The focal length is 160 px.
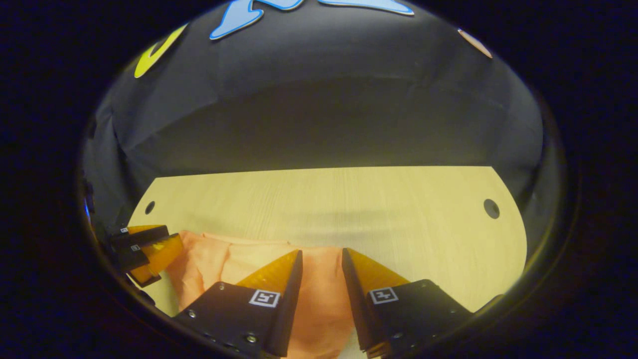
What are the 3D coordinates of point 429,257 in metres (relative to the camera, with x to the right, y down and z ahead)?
(0.142, 0.108, 0.148)

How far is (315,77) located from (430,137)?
0.765 feet

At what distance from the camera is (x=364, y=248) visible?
0.177 metres

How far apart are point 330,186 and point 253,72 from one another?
0.249 meters

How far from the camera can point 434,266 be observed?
0.447 feet

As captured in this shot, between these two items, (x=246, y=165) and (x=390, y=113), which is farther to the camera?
(x=246, y=165)

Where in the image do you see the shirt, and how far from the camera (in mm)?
[234,264], 161 mm

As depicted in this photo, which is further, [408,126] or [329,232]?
[408,126]

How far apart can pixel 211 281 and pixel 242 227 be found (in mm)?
111

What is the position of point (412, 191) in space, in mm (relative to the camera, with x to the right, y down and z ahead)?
(156, 15, 234)

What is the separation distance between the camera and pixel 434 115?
203 mm

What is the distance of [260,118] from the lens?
23.3 centimetres

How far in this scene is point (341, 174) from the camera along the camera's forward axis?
0.284m

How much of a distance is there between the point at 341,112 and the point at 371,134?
0.218ft

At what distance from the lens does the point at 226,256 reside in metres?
0.169

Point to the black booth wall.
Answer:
(319,114)

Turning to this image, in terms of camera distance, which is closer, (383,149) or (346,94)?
(346,94)

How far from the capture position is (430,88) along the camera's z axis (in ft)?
0.546

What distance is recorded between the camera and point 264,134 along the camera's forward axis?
25.7 cm
